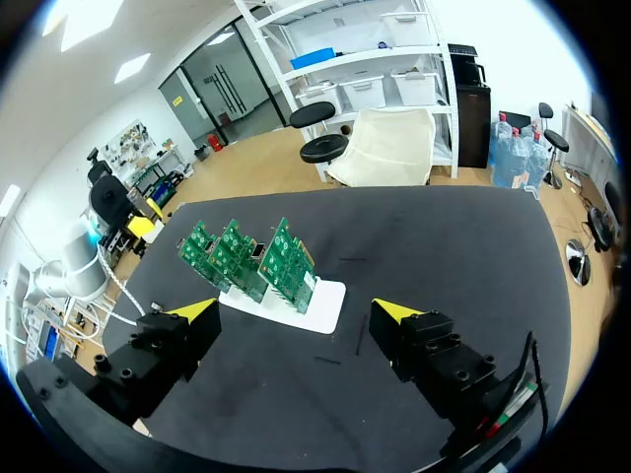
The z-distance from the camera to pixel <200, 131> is 158.1 inches.
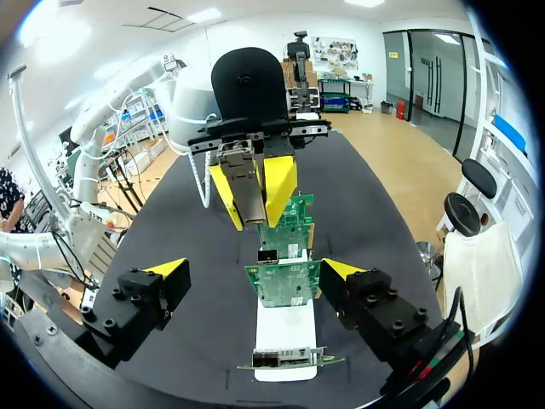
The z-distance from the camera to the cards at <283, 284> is 5.9 inches.
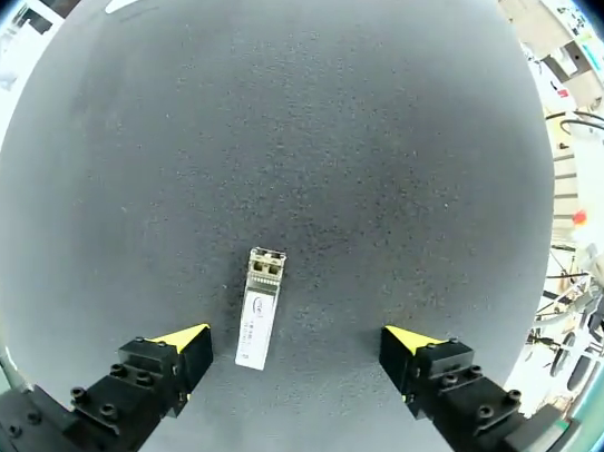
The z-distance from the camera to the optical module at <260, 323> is 3.5 inches.
